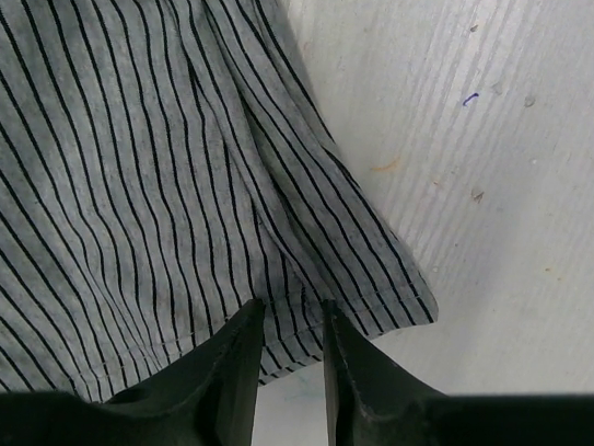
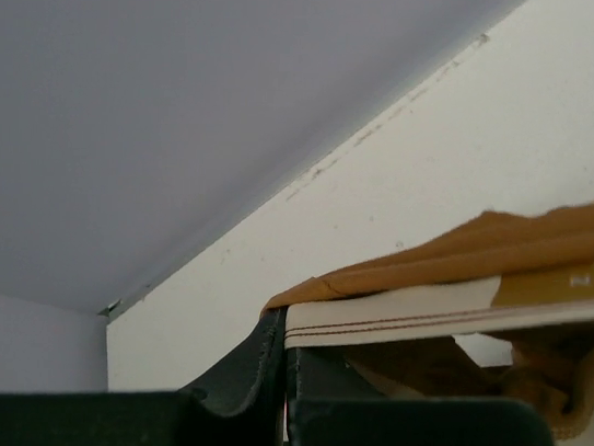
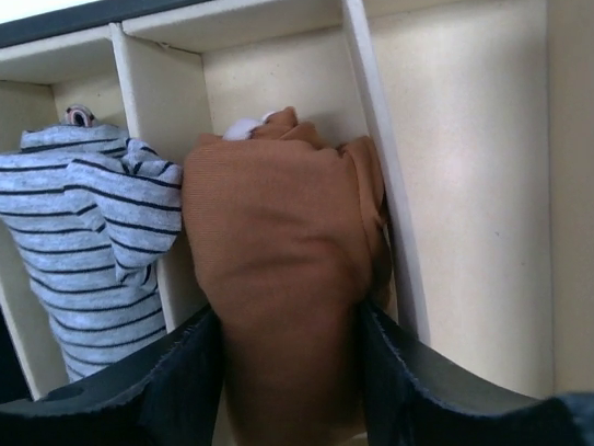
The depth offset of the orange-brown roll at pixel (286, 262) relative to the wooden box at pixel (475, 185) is -1.1 inches.
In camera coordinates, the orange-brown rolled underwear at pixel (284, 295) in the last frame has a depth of 4.5 inches.
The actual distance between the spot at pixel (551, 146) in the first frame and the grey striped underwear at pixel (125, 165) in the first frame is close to 5.5 inches.
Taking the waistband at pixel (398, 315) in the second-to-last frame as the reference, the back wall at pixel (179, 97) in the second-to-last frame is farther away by 14.1 inches.
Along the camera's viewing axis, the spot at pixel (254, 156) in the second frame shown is 21.2 inches out.
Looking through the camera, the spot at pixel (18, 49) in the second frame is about 15.0 inches away.
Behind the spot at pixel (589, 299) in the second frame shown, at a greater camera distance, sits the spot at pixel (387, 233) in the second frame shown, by 13.8 inches.
